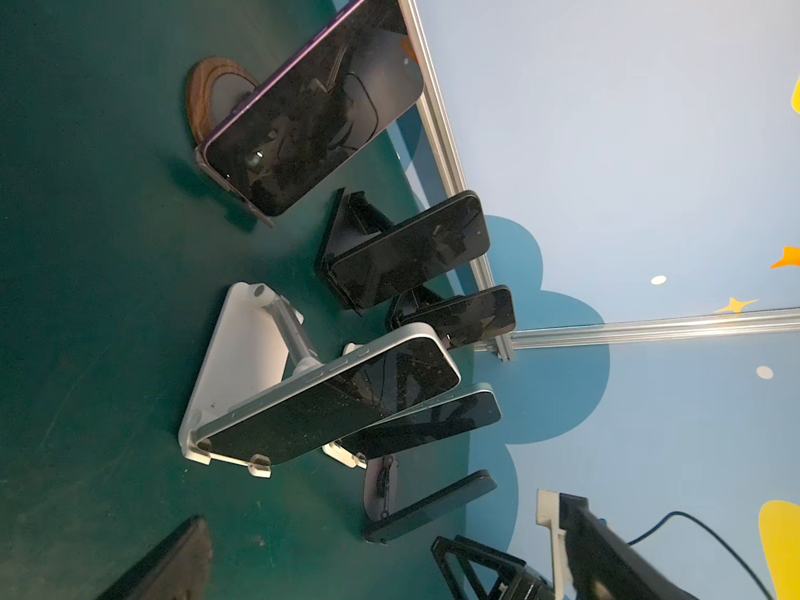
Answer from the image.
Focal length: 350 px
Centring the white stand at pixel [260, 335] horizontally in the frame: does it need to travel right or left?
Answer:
Right
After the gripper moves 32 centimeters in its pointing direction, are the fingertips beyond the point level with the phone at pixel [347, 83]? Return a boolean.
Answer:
True
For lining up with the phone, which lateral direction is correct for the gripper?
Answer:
Left
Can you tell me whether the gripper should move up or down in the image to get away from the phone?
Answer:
Down
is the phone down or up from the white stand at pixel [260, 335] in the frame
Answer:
Up
